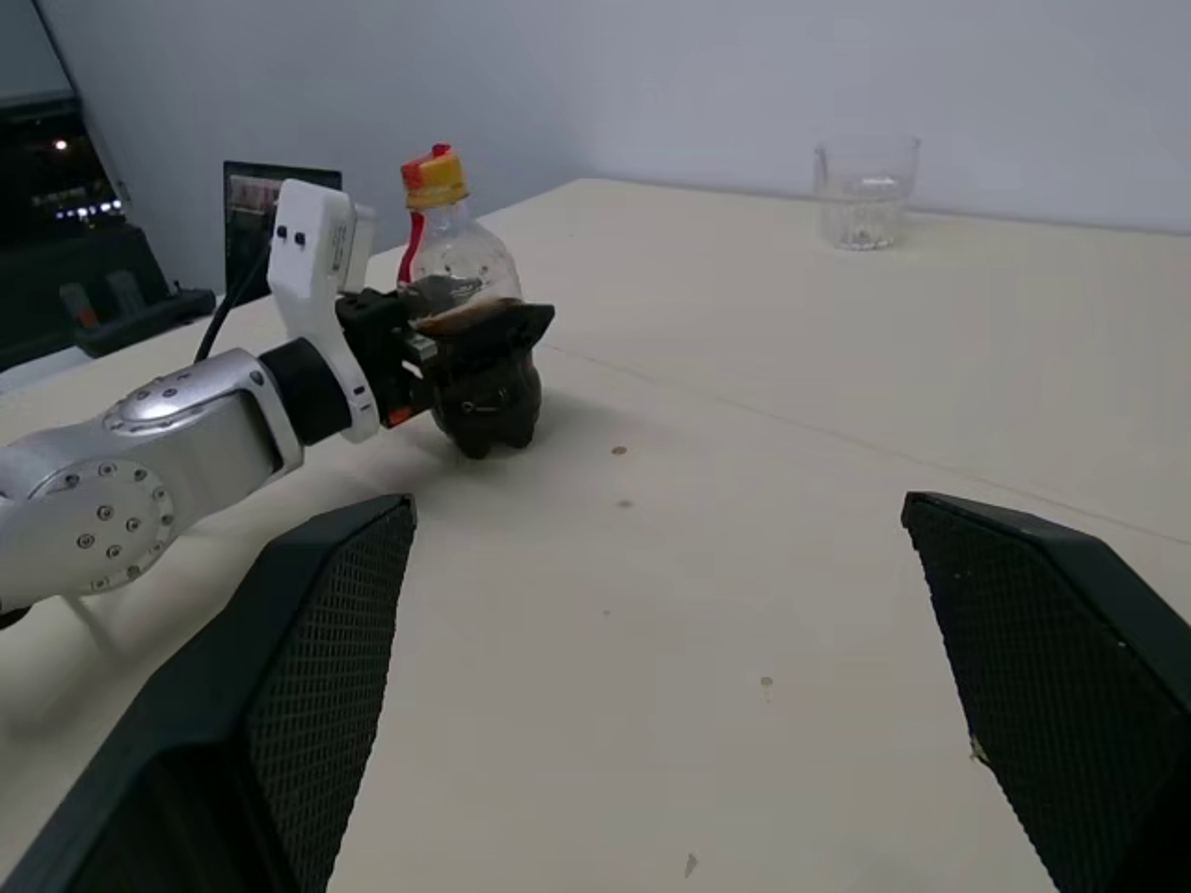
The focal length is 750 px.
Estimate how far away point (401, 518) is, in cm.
9.7
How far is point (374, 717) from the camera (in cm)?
8.6
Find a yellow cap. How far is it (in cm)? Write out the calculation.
Pixel: (436, 181)
Opposite edges: (404, 184), (462, 169)
Span in pixels = sqrt((462 - 404)^2 + (184 - 169)^2) = 60 px
Real span: about 2.8 cm
Distance = focal length * real span / span in pixels = 750 * 2.8 / 60 = 35.0 cm
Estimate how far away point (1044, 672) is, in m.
0.073
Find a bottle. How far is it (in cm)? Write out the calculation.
Pixel: (456, 265)
Opposite edges: (402, 170), (471, 300)
Span in pixels = sqrt((471 - 402)^2 + (300 - 170)^2) = 147 px
Real span: about 6.8 cm
Distance = focal length * real span / span in pixels = 750 * 6.8 / 147 = 34.7 cm
